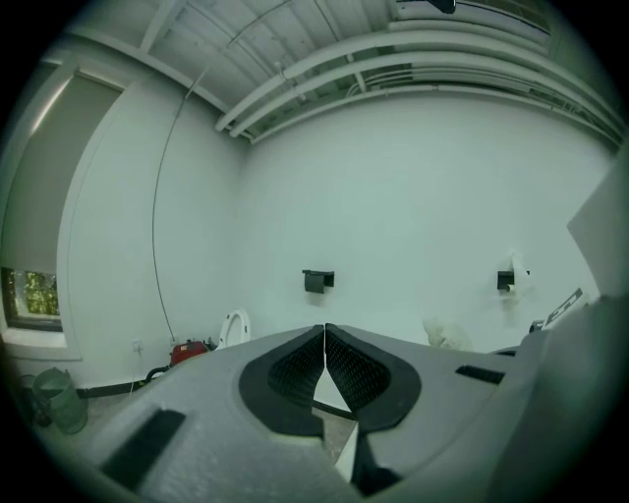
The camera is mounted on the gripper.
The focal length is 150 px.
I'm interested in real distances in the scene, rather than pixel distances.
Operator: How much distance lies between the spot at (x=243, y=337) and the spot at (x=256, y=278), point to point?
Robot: About 54.7 centimeters
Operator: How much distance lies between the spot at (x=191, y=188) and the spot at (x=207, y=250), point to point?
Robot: About 59.0 centimeters
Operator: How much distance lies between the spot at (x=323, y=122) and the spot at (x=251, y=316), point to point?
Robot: About 184.2 centimeters
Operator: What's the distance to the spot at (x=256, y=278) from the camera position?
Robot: About 119.5 centimeters
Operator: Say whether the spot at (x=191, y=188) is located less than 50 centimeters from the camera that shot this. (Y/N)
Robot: N
